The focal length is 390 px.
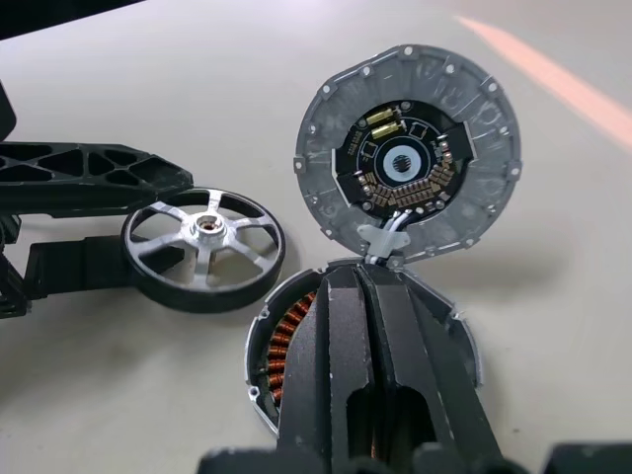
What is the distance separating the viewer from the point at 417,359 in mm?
65

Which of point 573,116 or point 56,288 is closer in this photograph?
point 56,288

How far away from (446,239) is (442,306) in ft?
0.097

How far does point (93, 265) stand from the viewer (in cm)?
19.5

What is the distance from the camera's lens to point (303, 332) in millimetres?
72

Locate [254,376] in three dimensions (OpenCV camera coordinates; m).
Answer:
(-0.023, 0.056, 0.155)

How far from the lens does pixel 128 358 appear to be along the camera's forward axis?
0.620ft

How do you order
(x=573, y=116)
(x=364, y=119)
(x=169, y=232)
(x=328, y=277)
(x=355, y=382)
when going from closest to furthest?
(x=355, y=382), (x=328, y=277), (x=364, y=119), (x=169, y=232), (x=573, y=116)

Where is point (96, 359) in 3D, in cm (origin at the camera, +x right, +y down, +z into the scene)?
(-10.5, 6.1, 19.0)

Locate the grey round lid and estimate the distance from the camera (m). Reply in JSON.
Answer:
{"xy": [407, 166], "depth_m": 0.165}

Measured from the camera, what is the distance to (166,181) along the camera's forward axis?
16.9 cm

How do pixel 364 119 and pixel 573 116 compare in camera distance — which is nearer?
pixel 364 119

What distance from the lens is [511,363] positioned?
0.180 metres

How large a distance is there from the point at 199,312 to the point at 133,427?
57mm

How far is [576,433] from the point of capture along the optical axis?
0.159 meters

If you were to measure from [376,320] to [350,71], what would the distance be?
108mm

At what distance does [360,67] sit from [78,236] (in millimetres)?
189

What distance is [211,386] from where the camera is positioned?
0.179 meters
